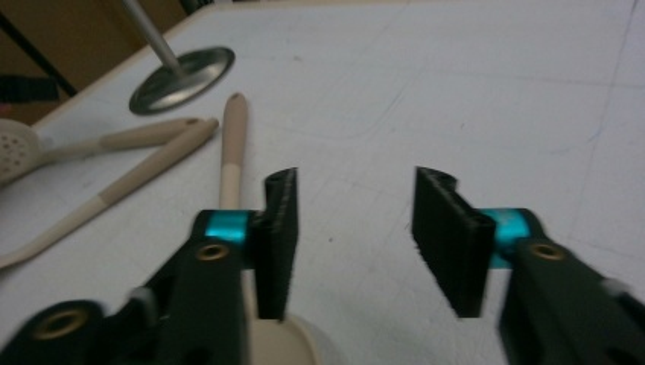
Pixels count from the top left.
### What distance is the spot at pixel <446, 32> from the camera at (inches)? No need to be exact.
12

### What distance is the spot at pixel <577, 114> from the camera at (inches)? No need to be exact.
8

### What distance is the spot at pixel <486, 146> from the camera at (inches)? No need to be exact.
8

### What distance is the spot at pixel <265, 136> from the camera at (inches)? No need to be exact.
11

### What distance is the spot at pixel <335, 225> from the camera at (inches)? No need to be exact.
8

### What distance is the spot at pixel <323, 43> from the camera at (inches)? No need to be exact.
15

